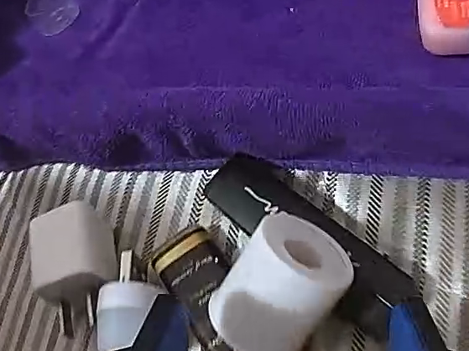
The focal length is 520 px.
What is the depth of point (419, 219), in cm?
16.1
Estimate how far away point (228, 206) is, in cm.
17.1
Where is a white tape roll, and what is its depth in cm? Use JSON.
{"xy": [289, 274], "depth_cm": 12.3}
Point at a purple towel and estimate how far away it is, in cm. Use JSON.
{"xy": [267, 28], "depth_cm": 21.6}
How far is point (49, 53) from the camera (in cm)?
25.1
